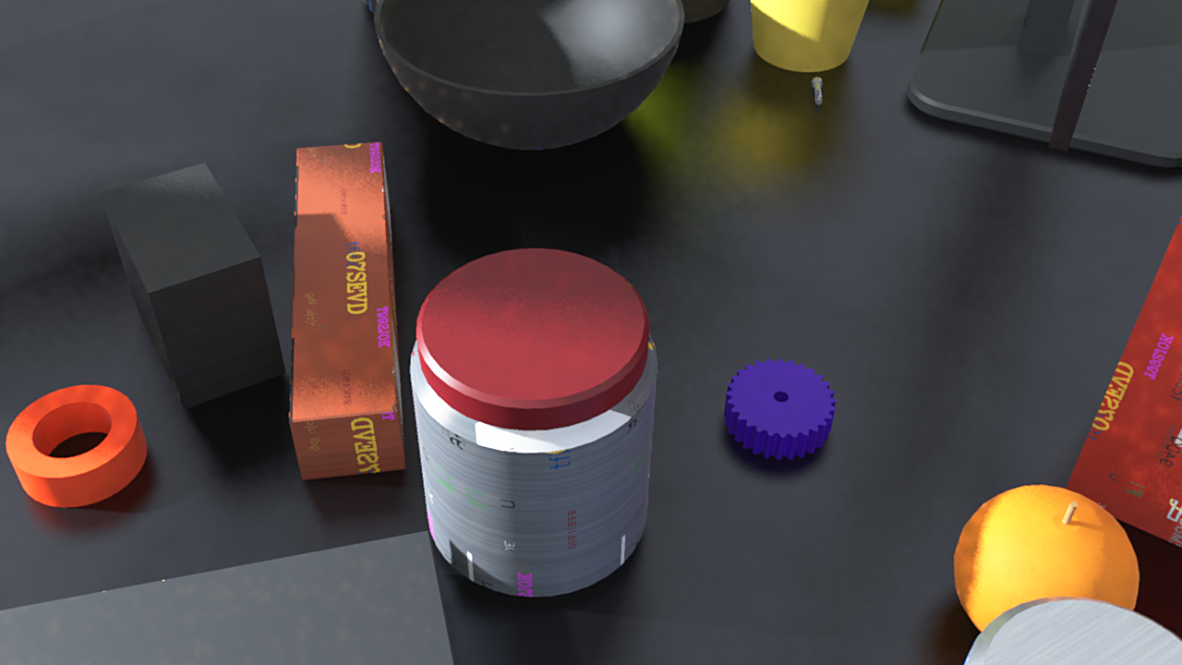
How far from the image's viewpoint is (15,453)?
51.6cm

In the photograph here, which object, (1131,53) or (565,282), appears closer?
(565,282)

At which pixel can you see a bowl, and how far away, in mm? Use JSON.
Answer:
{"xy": [529, 63], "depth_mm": 764}

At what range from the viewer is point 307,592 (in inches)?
18.05

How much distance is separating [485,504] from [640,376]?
7.3 centimetres

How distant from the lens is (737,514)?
52.2 centimetres

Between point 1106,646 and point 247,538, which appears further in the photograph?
point 247,538

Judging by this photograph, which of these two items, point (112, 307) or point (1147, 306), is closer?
point (1147, 306)

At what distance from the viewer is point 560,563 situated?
1.549ft

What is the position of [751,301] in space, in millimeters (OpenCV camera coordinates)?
(79, -15, 619)

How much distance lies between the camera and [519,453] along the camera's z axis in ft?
1.401

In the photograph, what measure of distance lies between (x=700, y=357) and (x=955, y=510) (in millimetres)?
135

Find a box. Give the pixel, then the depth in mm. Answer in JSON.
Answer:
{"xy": [344, 316], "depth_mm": 552}

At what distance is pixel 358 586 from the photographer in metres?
0.460

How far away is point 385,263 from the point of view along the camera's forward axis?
0.578m

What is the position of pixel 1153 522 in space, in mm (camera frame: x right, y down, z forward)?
(229, 77, 513)

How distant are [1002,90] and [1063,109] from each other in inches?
9.18

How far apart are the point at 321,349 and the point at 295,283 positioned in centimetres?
4.7

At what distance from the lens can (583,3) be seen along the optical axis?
76.2 centimetres
